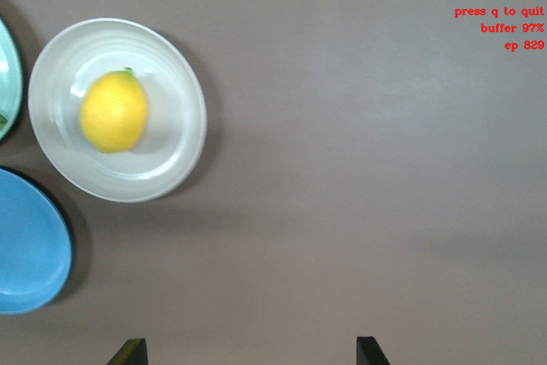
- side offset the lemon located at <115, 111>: left: 0.14 meters
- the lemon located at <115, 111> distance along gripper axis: 0.19 meters
